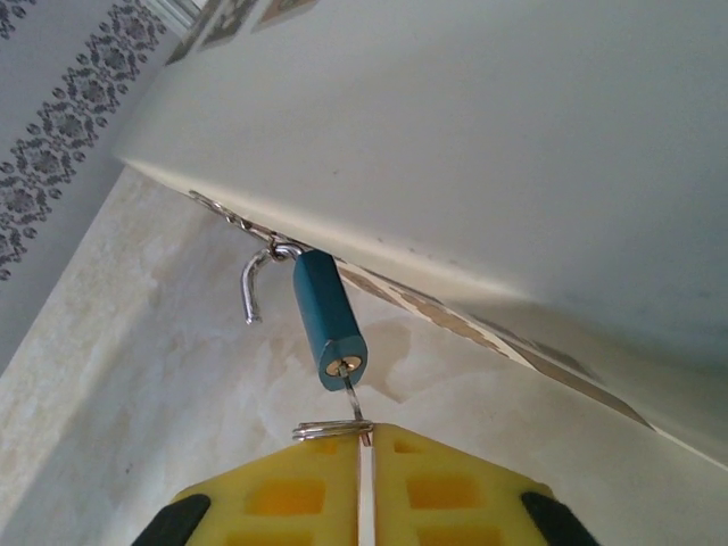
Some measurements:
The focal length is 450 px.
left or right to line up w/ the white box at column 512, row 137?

right

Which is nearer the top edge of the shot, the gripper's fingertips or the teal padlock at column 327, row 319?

the teal padlock at column 327, row 319

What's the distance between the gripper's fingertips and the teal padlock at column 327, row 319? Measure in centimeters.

2.8 cm

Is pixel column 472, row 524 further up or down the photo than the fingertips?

down

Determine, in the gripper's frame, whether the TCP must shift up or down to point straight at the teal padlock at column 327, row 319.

up

